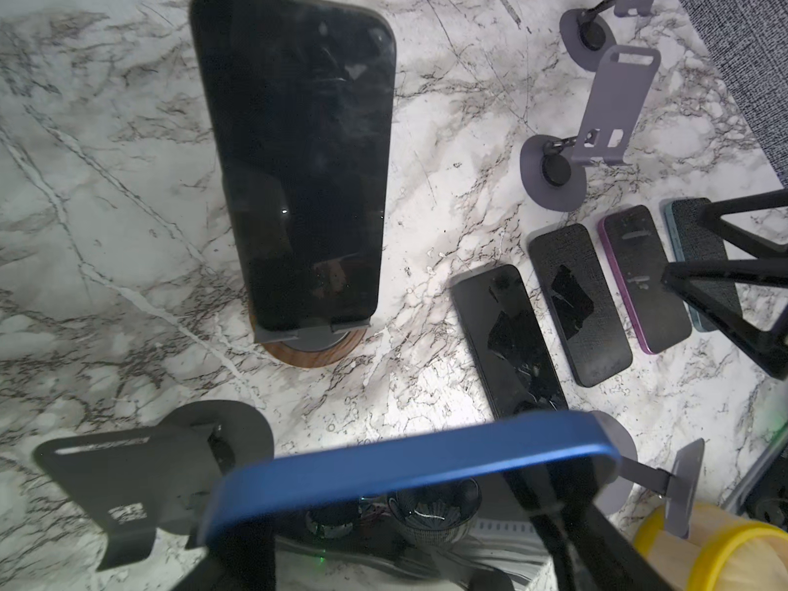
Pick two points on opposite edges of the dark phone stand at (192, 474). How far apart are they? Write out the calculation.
Actual size ≈ 11.4 cm
Endpoints: (78, 505), (274, 453)
Apparent size = sqrt((274 - 78)^2 + (505 - 453)^2) = 203 px
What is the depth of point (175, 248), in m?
0.241
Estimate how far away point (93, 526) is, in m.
0.205
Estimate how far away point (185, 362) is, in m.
0.232
